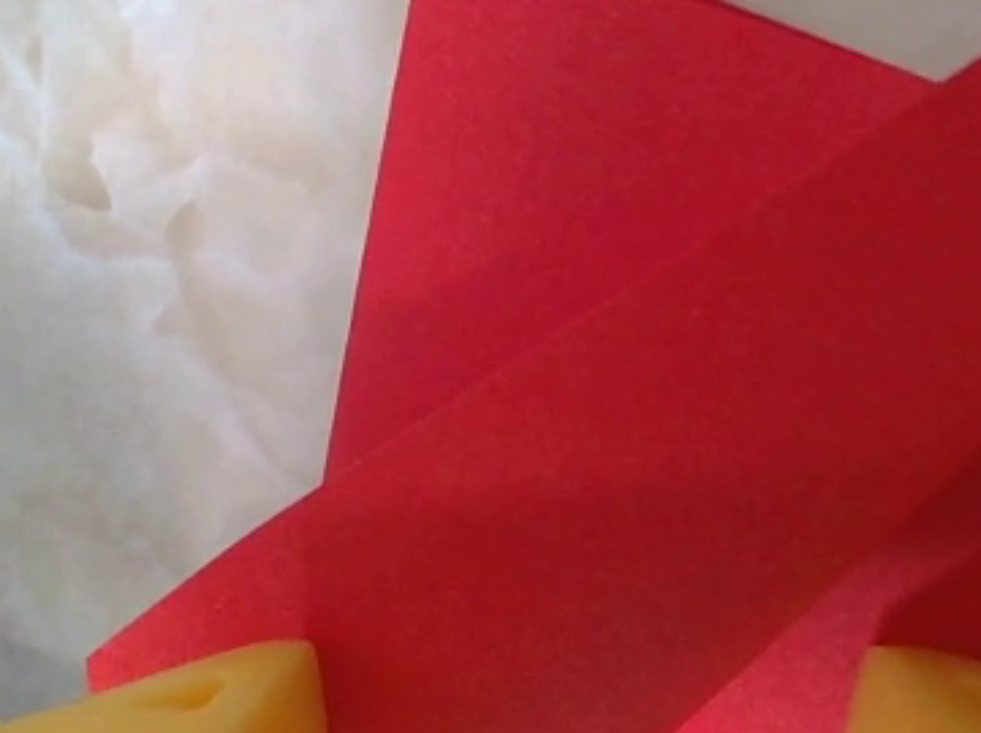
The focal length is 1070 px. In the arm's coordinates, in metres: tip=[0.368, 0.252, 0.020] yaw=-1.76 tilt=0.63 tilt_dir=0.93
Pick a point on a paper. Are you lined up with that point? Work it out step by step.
Paper: at (718, 289)
Where the gripper would land if lowered vertically: (598, 691)
Error right in the picture ≈ 0.010 m
Error up in the picture ≈ 0.037 m
Picture right, in the arm's axes = (cos(yaw), sin(yaw)) = (cos(-1.76), sin(-1.76)) = (-0.188, -0.982)
Picture up, in the arm's axes = (-sin(yaw), cos(yaw)) = (0.982, -0.188)
Move = error right × picture right + error up × picture up = 0.010 × (-0.188, -0.982) + 0.037 × (0.982, -0.188) = (0.034, -0.017) m
New position = tip + move = (0.368, 0.252) + (0.034, -0.017) = (0.402, 0.235) m
Distance to move = √(0.034² + (-0.017)²) = 0.038 m
Lined up (within 0.02 m)? 0.038 ≥ 0.02, so no
